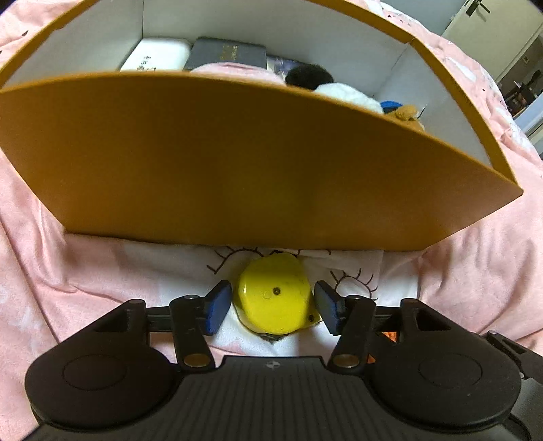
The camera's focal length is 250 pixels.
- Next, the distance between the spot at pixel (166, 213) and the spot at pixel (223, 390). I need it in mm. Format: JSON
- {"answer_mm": 82}
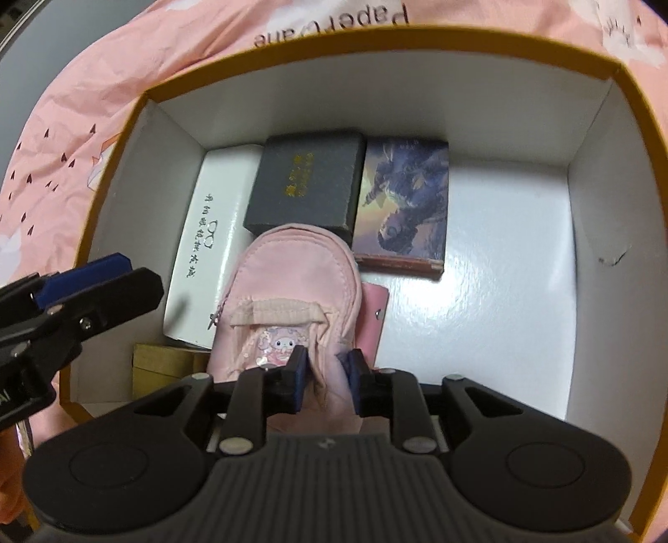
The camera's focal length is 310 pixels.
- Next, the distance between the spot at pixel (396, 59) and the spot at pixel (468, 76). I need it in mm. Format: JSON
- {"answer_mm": 37}
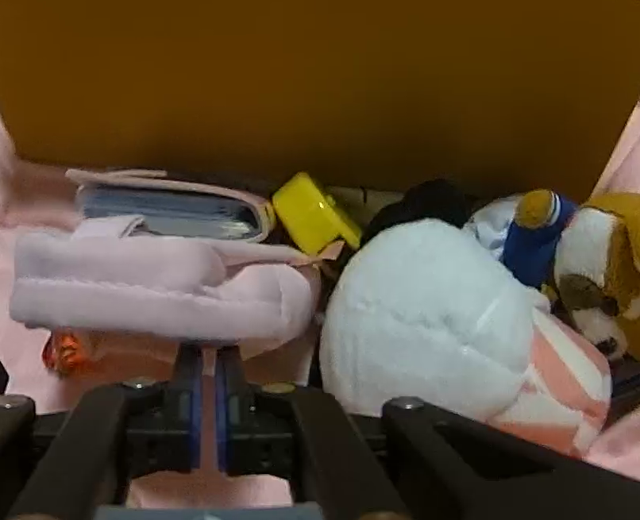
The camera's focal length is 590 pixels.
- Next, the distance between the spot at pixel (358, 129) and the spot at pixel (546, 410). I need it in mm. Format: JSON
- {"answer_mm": 116}
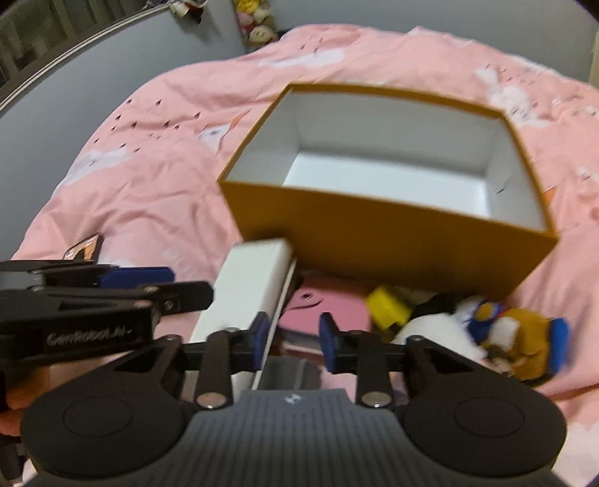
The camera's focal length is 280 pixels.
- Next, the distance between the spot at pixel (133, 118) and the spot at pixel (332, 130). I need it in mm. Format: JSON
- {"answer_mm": 442}
